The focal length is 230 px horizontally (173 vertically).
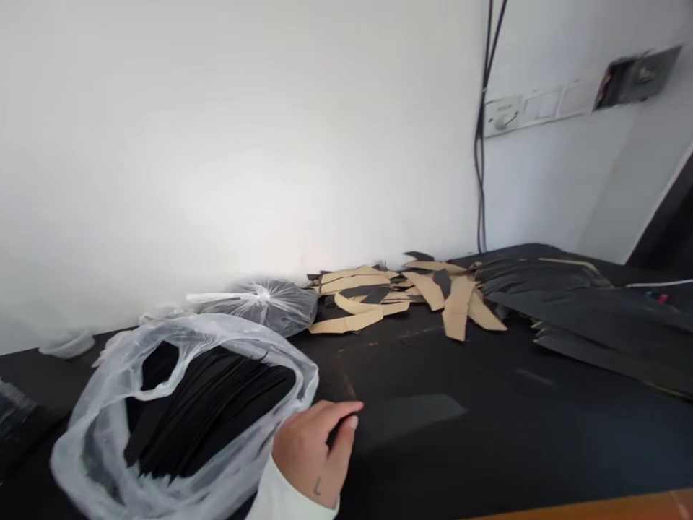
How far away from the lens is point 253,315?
19.56 inches

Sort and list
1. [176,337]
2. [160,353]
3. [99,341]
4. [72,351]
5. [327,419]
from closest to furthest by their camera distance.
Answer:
1. [327,419]
2. [160,353]
3. [176,337]
4. [72,351]
5. [99,341]

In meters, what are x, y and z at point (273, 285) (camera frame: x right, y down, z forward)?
(-0.194, 0.093, 0.589)

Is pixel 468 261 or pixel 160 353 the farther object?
pixel 468 261

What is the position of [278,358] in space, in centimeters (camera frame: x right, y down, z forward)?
(-13.4, 25.9, 43.7)

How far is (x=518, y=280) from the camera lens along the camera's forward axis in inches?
24.44

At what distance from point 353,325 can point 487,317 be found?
0.268m

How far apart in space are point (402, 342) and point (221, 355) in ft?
1.207

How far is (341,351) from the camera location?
501mm

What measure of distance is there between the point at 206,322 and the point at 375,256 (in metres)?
0.545

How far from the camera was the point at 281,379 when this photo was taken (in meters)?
0.385

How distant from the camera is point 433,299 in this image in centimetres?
62.8

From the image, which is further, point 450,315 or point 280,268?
point 280,268

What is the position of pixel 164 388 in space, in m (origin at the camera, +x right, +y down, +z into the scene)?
(-0.311, 0.299, 0.333)

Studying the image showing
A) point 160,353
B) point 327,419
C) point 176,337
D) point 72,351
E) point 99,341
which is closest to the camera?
point 327,419

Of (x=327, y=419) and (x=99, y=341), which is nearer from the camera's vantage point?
(x=327, y=419)

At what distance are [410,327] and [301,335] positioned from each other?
25.0cm

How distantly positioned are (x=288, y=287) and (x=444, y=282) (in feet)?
1.312

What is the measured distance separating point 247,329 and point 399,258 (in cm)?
53.9

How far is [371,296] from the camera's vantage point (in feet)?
2.125

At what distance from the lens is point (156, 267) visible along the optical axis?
69.9 centimetres

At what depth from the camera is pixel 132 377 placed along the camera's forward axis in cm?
34.5

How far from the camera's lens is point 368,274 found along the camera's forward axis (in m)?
0.713
